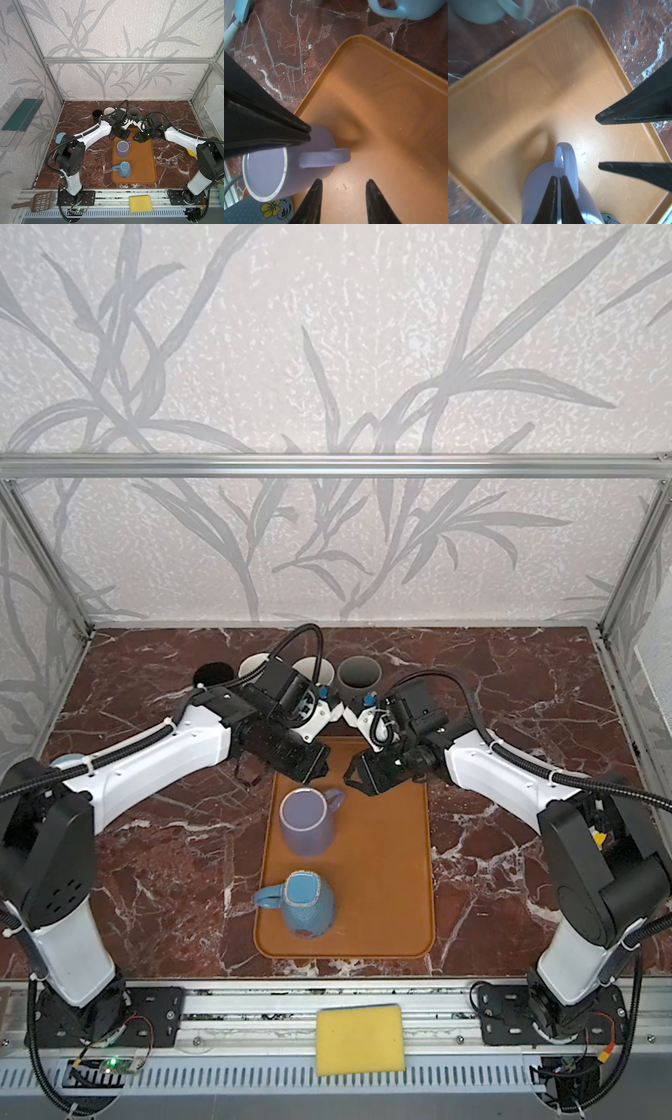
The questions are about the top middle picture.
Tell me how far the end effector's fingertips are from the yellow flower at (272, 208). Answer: about 16.3 cm
